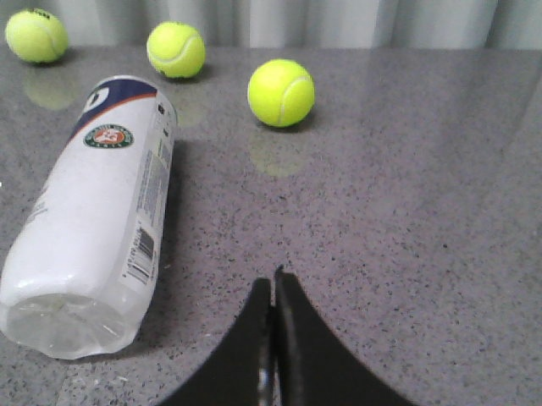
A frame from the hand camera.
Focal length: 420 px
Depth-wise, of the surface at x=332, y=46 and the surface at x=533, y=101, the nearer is the surface at x=533, y=101.
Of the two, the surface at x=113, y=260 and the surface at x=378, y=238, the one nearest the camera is the surface at x=113, y=260.
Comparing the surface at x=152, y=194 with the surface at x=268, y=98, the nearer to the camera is the surface at x=152, y=194.
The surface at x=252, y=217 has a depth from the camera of 32 centimeters.
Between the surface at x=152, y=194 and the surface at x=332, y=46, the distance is 47 centimeters.
